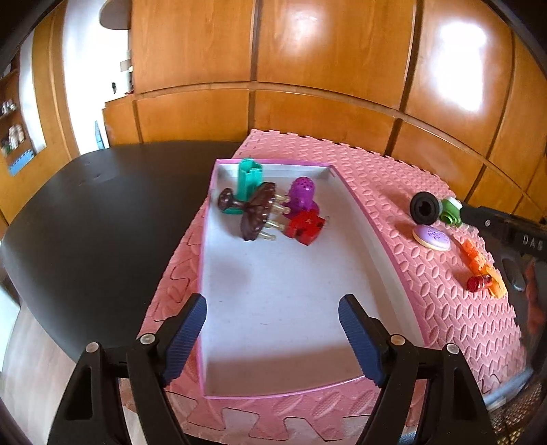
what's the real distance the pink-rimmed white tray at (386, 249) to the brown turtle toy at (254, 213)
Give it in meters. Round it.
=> Around 0.15 meters
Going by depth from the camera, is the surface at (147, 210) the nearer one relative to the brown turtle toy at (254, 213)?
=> No
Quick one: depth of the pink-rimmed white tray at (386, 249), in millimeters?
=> Around 206 millimeters
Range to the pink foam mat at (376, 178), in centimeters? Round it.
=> Around 38 centimeters
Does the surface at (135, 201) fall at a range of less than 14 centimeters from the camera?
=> No
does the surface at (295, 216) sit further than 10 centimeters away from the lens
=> Yes
